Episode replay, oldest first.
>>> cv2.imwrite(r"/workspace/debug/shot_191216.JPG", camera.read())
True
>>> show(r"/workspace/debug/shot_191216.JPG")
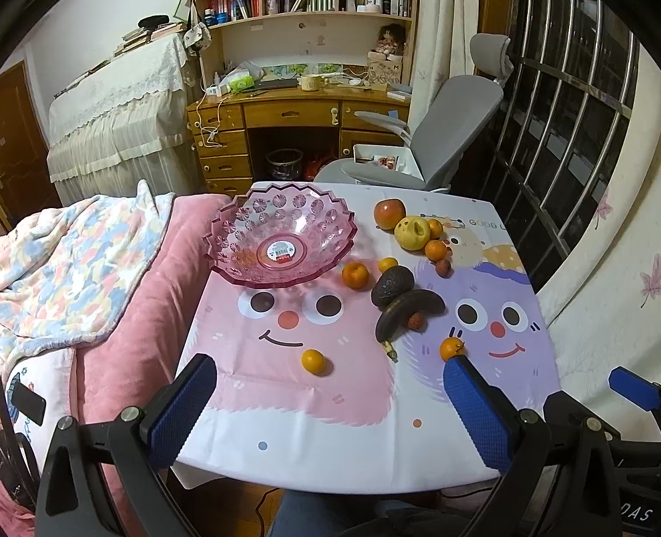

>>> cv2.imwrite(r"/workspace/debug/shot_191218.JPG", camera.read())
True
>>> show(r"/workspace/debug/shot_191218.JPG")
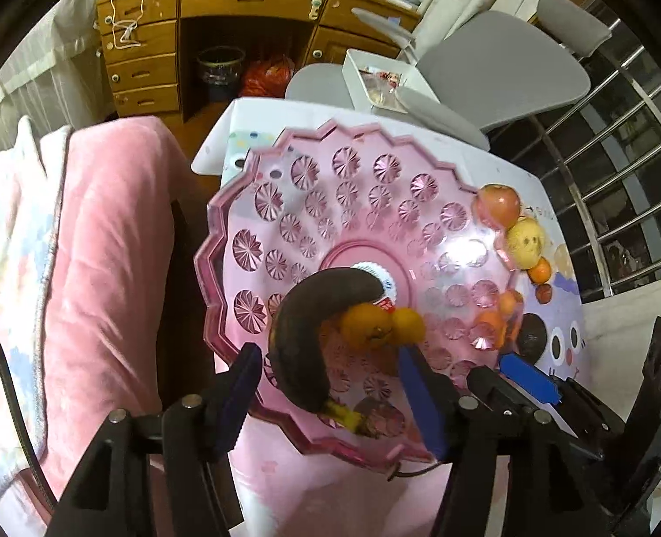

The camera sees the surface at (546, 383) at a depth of 5.4in.
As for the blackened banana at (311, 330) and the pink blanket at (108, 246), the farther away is the pink blanket.
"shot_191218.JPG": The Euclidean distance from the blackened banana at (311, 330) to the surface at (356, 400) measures 2.6in.
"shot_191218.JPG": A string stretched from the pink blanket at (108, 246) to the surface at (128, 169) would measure 5.5in.
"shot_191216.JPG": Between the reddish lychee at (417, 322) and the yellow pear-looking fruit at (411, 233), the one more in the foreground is the reddish lychee.
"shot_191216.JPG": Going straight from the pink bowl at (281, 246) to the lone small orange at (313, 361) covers 10.0in.
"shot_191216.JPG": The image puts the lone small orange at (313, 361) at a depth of 14.2in.
